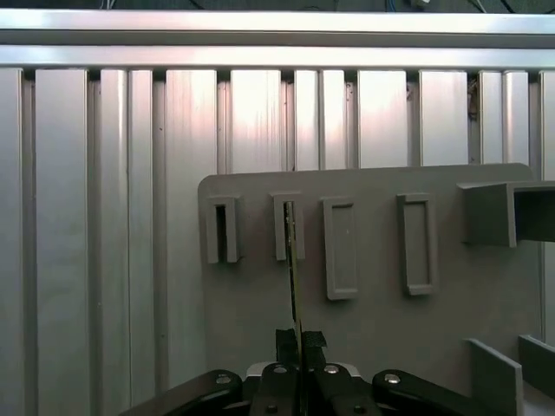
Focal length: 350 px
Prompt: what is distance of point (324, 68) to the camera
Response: 21.5 cm

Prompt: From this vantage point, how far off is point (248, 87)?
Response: 21.3 cm

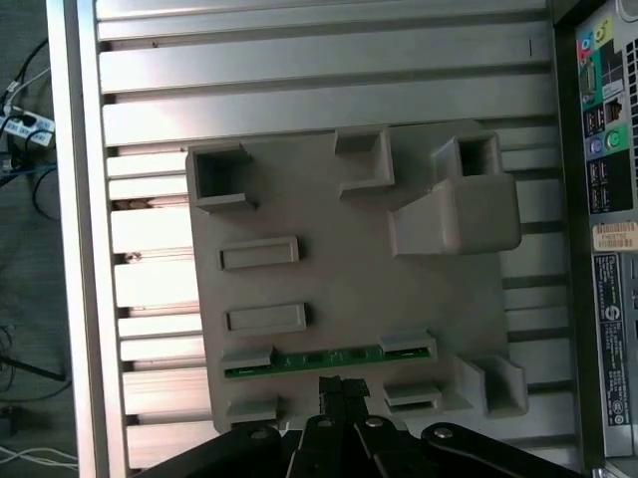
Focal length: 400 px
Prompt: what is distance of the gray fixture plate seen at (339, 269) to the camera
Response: 28.1 cm

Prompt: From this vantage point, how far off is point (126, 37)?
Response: 29.0 cm

